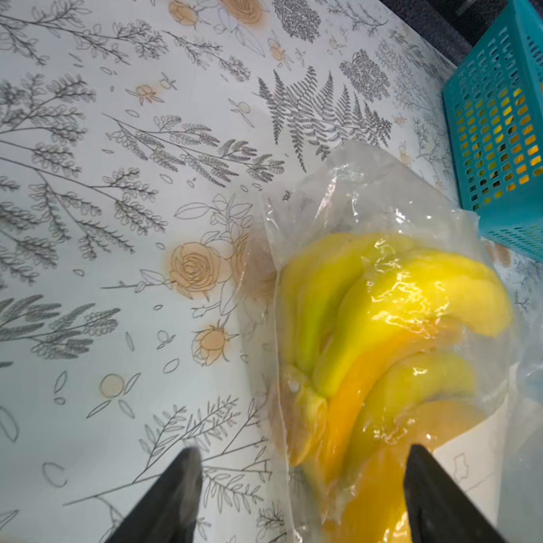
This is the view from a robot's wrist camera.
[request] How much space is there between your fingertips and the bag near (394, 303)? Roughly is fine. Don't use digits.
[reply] seventy-eight millimetres
